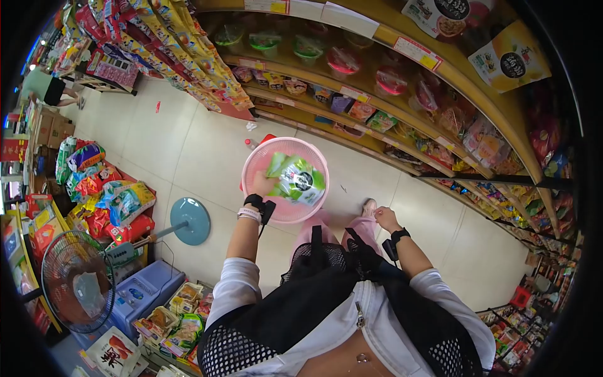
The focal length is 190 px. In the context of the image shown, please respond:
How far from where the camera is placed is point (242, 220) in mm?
446

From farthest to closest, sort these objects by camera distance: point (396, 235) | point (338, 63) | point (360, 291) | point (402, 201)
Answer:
point (402, 201) → point (396, 235) → point (338, 63) → point (360, 291)

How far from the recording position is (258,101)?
106.7 cm

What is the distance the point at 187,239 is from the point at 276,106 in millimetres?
1143

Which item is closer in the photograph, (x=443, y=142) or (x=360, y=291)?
(x=360, y=291)

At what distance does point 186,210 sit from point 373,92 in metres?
1.431

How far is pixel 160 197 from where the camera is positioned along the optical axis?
1270mm

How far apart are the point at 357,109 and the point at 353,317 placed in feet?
2.230

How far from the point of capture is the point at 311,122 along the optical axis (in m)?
1.080

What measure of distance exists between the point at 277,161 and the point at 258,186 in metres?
0.100

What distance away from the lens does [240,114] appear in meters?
1.189

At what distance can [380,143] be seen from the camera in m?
1.018

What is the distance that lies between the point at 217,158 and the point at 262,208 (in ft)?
2.980

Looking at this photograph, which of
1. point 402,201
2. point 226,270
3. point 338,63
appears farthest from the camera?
point 402,201

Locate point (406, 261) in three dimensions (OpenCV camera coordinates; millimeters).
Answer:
(264, 178, 376)

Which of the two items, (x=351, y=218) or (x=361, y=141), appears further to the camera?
(x=351, y=218)

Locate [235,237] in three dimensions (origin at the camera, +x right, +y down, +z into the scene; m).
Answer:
(-0.133, 0.114, 0.406)

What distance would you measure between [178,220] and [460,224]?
2.353m

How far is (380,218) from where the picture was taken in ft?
1.801

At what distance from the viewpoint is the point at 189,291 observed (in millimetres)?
851

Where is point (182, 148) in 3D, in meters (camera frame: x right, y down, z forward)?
(-0.836, -0.281, 1.254)

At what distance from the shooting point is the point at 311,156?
772mm

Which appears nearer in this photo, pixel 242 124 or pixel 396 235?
pixel 396 235
